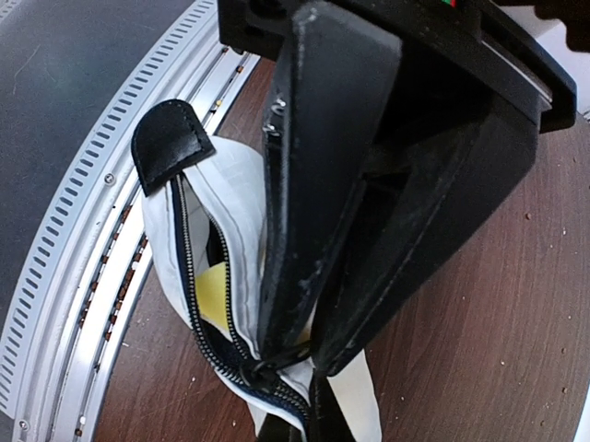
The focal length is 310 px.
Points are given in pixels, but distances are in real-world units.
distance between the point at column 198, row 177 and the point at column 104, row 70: 13in
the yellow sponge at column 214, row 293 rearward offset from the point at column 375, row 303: 1in
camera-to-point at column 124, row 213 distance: 10in
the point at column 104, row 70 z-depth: 11in
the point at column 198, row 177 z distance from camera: 4in
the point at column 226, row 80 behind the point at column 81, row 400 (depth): 4in
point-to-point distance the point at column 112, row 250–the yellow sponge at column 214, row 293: 9in
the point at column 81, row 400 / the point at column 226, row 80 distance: 14in
